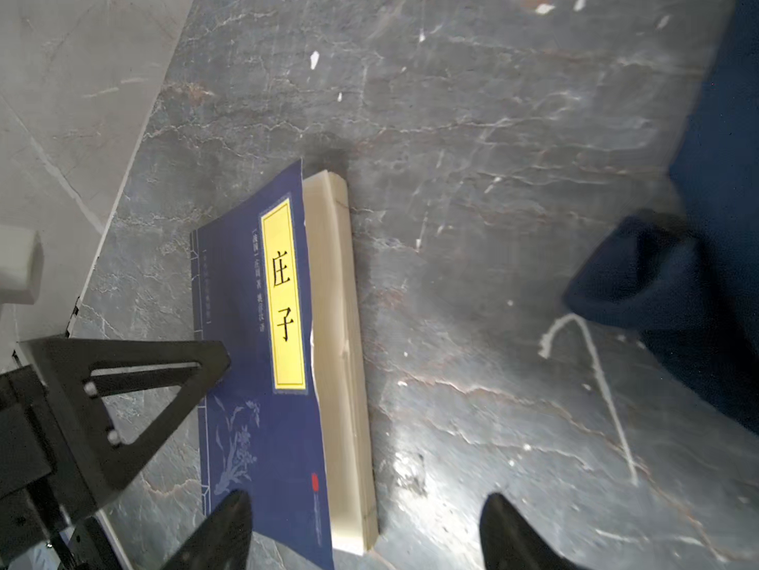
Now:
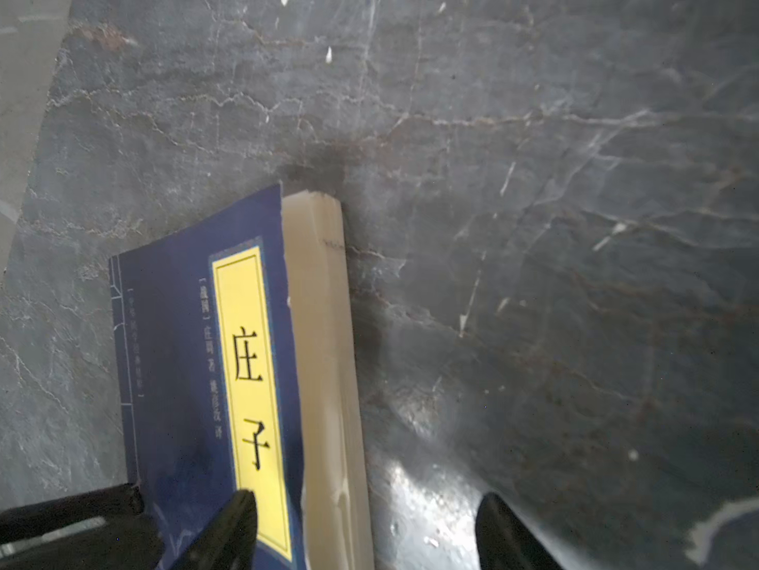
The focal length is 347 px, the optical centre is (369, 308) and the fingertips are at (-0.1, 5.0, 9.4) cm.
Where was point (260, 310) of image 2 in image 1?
[289, 236]
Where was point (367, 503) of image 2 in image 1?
[362, 363]
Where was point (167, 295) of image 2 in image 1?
[233, 247]
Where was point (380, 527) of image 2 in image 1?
[371, 381]
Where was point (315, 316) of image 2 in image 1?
[330, 240]
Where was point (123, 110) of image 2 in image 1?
[201, 137]
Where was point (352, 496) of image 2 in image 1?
[351, 353]
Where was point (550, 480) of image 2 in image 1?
[468, 328]
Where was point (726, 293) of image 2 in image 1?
[548, 207]
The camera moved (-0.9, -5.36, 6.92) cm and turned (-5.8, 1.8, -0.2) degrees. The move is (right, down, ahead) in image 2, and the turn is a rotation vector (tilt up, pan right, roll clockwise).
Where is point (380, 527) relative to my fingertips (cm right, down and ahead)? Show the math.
In image 1: (371, 381)
Lens distortion: small
Without the rotation = (371, 381) rotated by (5.8, -1.8, 0.2) degrees = (360, 345)
Parallax in y = 345 - 527 = -182 px
Pixels from centre = 345 - 308 = 37 px
Depth = (focal length * move down - pixels from centre * move ahead) / parallax = (347 * (-5.36) - 37 * 6.92) / (-182) = (-1859.92 - 256.04) / (-182) = -2115.96 / (-182) = 11.6 cm
Right of the camera ~ 0.4 cm
Down from the camera ~ 6.8 cm
From the fingertips = (right, down, depth) - fingertips = (0.4, 6.8, 11.6) - (-0.1, 5.0, 9.4) = (0.5, 1.8, 2.2) cm
Would closing now pinch that exact spot? no
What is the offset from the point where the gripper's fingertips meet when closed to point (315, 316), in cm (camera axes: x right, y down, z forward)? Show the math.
In image 1: (330, 240)
Lens distortion: small
Without the rotation = (330, 240) rotated by (5.8, -1.8, 0.2) degrees = (318, 202)
Parallax in y = 202 - 316 = -114 px
Pixels from centre = 202 - 308 = -106 px
Depth = (focal length * move down - pixels from centre * move ahead) / parallax = (347 * (-5.36) - (-106) * 6.92) / (-114) = (-1859.92 - (-733.52)) / (-114) = -1126.4 / (-114) = 9.9 cm
Right of the camera = (x - centre x) * depth / focal length = (315 - 369) * 9.9 / 347 = -1.5 cm
Down from the camera = (y - centre y) * depth / focal length = (316 - 308) * 9.9 / 347 = 0.2 cm
From the fingertips = (right, down, depth) - fingertips = (-1.5, 0.2, 9.9) - (-0.1, 5.0, 9.4) = (-1.4, -4.8, 0.5) cm
Would closing now pinch that exact spot? no
